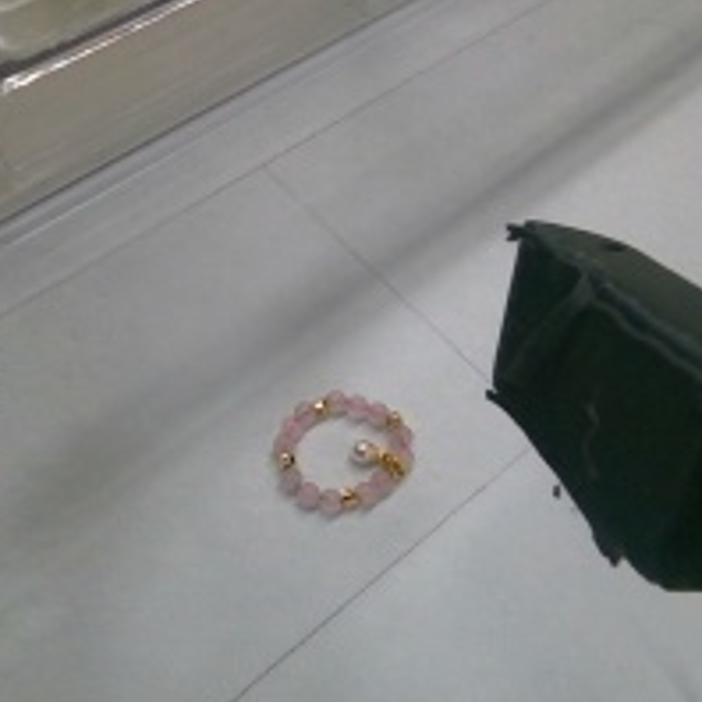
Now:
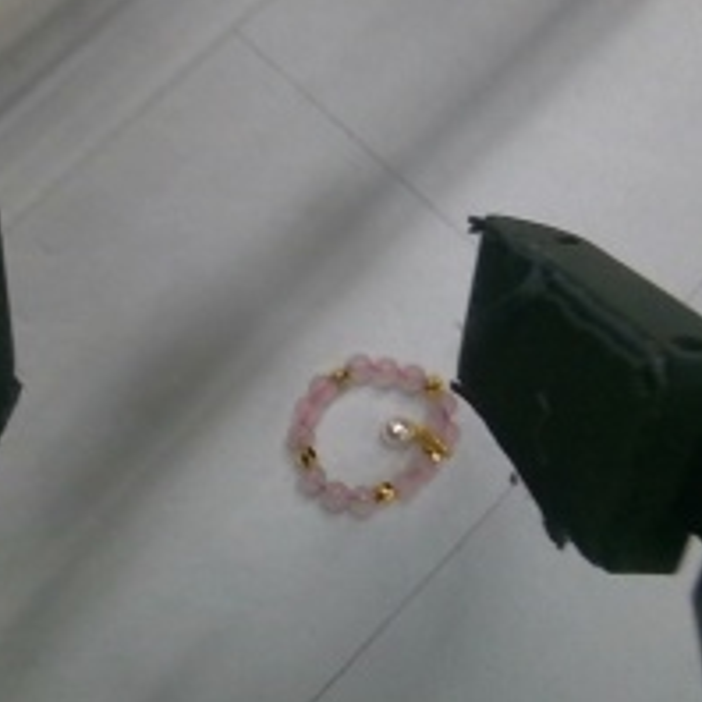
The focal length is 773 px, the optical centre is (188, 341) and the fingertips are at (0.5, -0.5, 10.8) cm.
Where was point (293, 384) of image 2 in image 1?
[282, 407]
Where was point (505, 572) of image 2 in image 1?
[453, 572]
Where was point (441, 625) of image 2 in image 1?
[392, 612]
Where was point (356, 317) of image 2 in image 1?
[337, 366]
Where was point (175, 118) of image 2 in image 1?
[210, 217]
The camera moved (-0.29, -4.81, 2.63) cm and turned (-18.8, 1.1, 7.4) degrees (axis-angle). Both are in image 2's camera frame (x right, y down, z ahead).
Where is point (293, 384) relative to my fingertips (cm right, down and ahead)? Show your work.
Same point in image 1: (282, 407)
Lens distortion: small
Without the rotation = (282, 407) rotated by (18.8, -1.1, -7.4) degrees = (261, 138)
Parallax in y = 138 - 384 = -246 px
Pixels from centre = 138 - 341 = -203 px
Depth = (focal length * move down - pixels from centre * move ahead) / parallax = (773 * (-4.81) - (-203) * 2.63) / (-246) = (-3718.13 - (-533.89)) / (-246) = -3184.24 / (-246) = 12.9 cm
Right of the camera = (x - centre x) * depth / focal length = (293 - 188) * 12.9 / 773 = 1.8 cm
Down from the camera = (y - centre y) * depth / focal length = (384 - 341) * 12.9 / 773 = 0.7 cm
Offset = (right, down, depth) - fingertips = (1.8, 0.7, 12.9) - (0.5, -0.5, 10.8) = (1.3, 1.2, 2.1) cm
Is that point where the fingertips would close? no
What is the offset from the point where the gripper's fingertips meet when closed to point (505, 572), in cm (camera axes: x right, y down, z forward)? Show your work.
Same point in image 1: (453, 572)
Lens distortion: small
Without the rotation = (453, 572) rotated by (18.8, -1.1, -7.4) degrees = (438, 279)
Parallax in y = 279 - 572 = -293 px
Pixels from centre = 279 - 341 = -62 px
Depth = (focal length * move down - pixels from centre * move ahead) / parallax = (773 * (-4.81) - (-62) * 2.63) / (-293) = (-3718.13 - (-163.06)) / (-293) = -3555.07 / (-293) = 12.1 cm
Right of the camera = (x - centre x) * depth / focal length = (505 - 188) * 12.1 / 773 = 5.0 cm
Down from the camera = (y - centre y) * depth / focal length = (572 - 341) * 12.1 / 773 = 3.6 cm
Offset = (right, down, depth) - fingertips = (5.0, 3.6, 12.1) - (0.5, -0.5, 10.8) = (4.5, 4.1, 1.3) cm
Is that point where the fingertips would close? no
